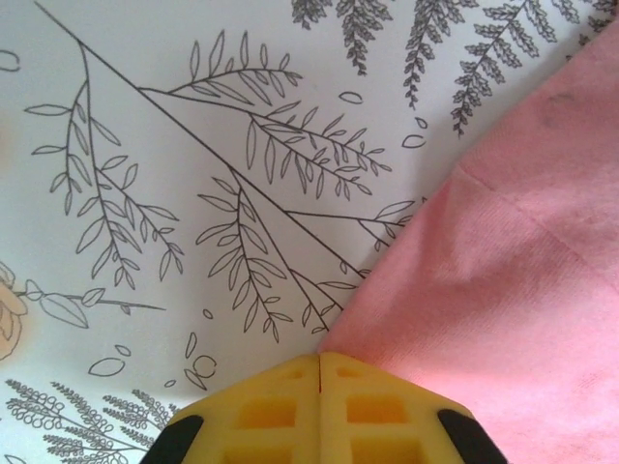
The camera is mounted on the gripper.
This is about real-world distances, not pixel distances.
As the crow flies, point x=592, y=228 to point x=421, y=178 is 4 cm.
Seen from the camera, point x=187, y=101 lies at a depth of 8 cm.
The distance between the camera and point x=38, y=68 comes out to 8 cm.
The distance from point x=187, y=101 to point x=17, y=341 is 7 cm.
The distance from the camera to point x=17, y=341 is 9 cm.
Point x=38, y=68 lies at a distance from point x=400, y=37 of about 8 cm.
